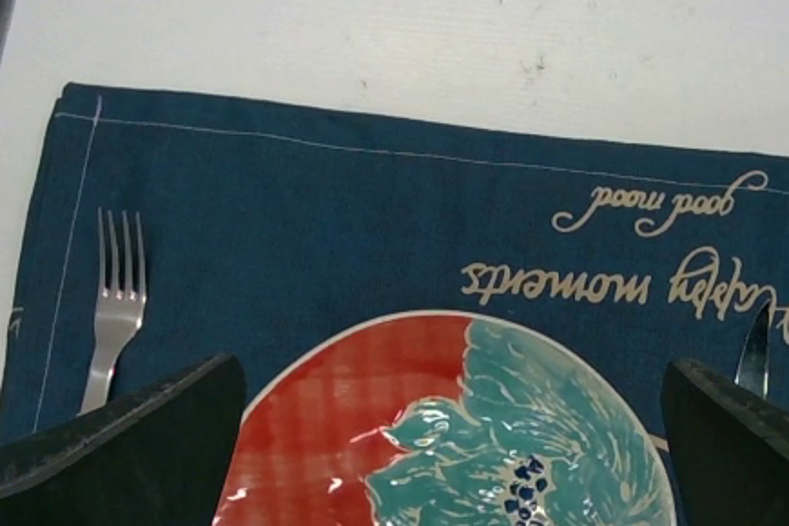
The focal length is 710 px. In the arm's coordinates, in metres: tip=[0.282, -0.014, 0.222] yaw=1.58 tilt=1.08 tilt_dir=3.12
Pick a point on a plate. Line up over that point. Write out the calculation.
Plate: at (454, 365)
Spot straight below the gripper: (444, 407)
Offset right in the picture ≈ 0.005 m
Offset up in the picture ≈ 0.020 m
Picture right, in the arm's axes = (cos(yaw), sin(yaw)) = (cos(1.58), sin(1.58)) = (-0.009, 1.000)
Picture up, in the arm's axes = (-sin(yaw), cos(yaw)) = (-1.000, -0.009)
Move = offset right × picture right + offset up × picture up = 0.005 × (-0.009, 1.000) + 0.020 × (-1.000, -0.009) = (-0.020, 0.005) m
Target = tip + move = (0.282, -0.014) + (-0.020, 0.005) = (0.262, -0.009) m
Length of the move = √((-0.020)² + 0.005²) = 0.021 m
Already lined up (within 0.02 m)? 0.021 ≥ 0.02, so no
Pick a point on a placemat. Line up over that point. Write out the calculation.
Placemat: at (360, 189)
Spot straight below the gripper: (444, 407)
Offset right in the picture ≈ -0.045 m
Offset up in the picture ≈ 0.110 m
Picture right, in the arm's axes = (cos(yaw), sin(yaw)) = (cos(1.58), sin(1.58)) = (-0.009, 1.000)
Picture up, in the arm's axes = (-sin(yaw), cos(yaw)) = (-1.000, -0.009)
Move = offset right × picture right + offset up × picture up = -0.045 × (-0.009, 1.000) + 0.110 × (-1.000, -0.009) = (-0.110, -0.046) m
Target = tip + move = (0.282, -0.014) + (-0.110, -0.046) = (0.172, -0.060) m
Length of the move = √((-0.110)² + (-0.046)²) = 0.119 m
Already lined up (within 0.02 m)? 0.119 ≥ 0.02, so no
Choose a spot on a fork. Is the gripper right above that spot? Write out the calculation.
Fork: at (115, 307)
Spot straight below the gripper: (444, 407)
Offset right in the picture ≈ -0.165 m
Offset up in the picture ≈ 0.048 m
Picture right, in the arm's axes = (cos(yaw), sin(yaw)) = (cos(1.58), sin(1.58)) = (-0.009, 1.000)
Picture up, in the arm's axes = (-sin(yaw), cos(yaw)) = (-1.000, -0.009)
Move = offset right × picture right + offset up × picture up = -0.165 × (-0.009, 1.000) + 0.048 × (-1.000, -0.009) = (-0.047, -0.165) m
Target = tip + move = (0.282, -0.014) + (-0.047, -0.165) = (0.235, -0.179) m
Length of the move = √((-0.047)² + (-0.165)²) = 0.172 m
Lined up (within 0.02 m)? 0.172 ≥ 0.02, so no
